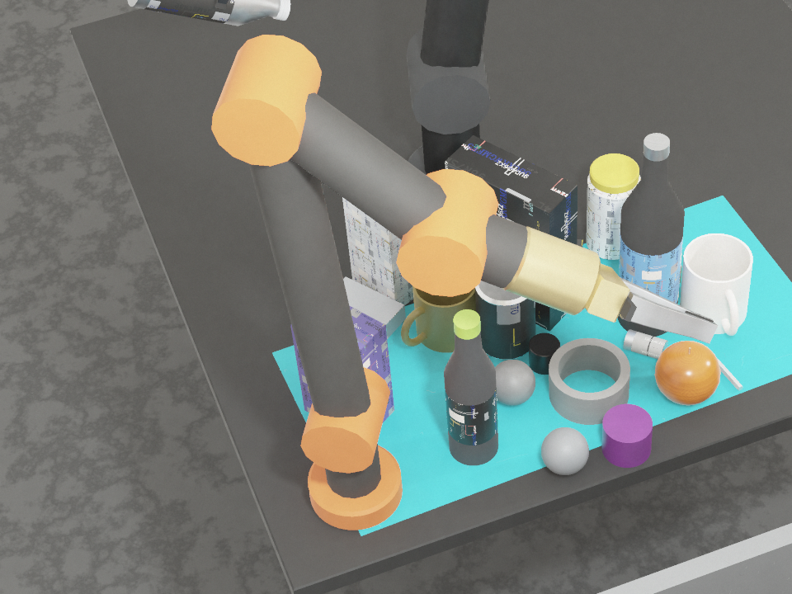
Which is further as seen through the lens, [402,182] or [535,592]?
[535,592]

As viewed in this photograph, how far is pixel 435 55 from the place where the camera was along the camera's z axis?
7.393ft

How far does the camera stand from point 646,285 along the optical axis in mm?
2184

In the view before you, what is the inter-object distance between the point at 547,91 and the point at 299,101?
100.1 cm

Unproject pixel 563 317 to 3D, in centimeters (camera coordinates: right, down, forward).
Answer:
(21.6, 2.6, 228.7)

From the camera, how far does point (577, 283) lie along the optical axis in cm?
172.0

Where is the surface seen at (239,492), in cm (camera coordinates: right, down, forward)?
(-25.6, 32.0, 291.4)

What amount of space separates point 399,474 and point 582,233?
483mm

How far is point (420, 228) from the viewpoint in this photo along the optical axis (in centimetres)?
167.9

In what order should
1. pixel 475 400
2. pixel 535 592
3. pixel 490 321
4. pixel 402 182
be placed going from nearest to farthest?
pixel 402 182 → pixel 475 400 → pixel 490 321 → pixel 535 592

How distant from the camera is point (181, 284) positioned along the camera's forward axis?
237.2 centimetres

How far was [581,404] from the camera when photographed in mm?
2140

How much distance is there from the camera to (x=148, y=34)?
107.62 inches

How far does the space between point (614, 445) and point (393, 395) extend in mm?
279

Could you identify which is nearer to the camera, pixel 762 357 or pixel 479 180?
pixel 479 180

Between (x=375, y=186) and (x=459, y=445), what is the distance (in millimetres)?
532

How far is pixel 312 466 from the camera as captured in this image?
211.1 cm
